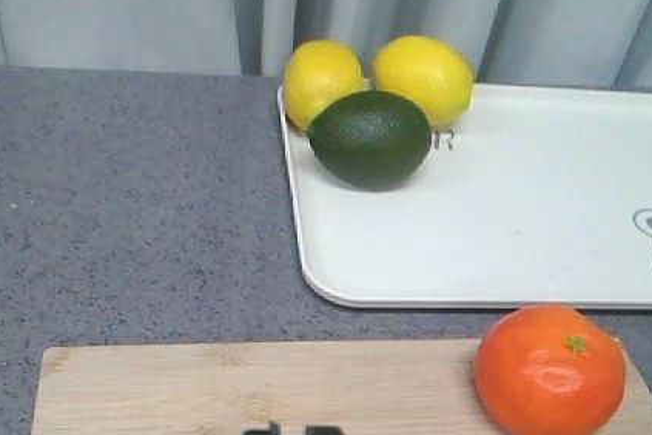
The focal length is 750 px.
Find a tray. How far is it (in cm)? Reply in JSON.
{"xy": [561, 196], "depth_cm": 57.1}
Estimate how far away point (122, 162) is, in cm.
54.3
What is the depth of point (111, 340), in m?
0.43
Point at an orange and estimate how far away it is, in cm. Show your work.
Position in the image: (547, 366)
Endpoints: (508, 430), (589, 319)
Size in the image = √((589 − 508)² + (430 − 319)²) = 137 px
Physical size ≈ 6.9 cm
Depth = focal length × physical size ÷ size in the image = 750 × 6.9 ÷ 137 = 37.8 cm
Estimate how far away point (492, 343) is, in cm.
38.5
